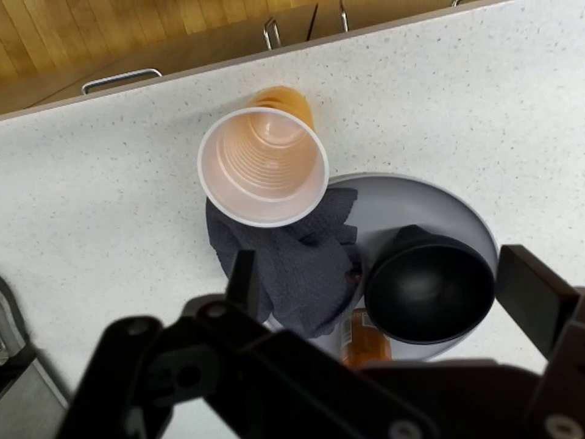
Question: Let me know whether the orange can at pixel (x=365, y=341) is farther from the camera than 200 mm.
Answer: yes

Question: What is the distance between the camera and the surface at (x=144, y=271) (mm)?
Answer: 522 mm

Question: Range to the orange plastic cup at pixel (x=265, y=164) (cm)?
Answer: 39.6 cm

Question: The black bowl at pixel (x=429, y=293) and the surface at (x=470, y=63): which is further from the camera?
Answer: the black bowl at pixel (x=429, y=293)

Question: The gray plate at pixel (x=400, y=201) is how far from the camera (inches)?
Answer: 17.5 in

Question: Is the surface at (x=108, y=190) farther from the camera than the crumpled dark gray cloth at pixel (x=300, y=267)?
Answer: yes

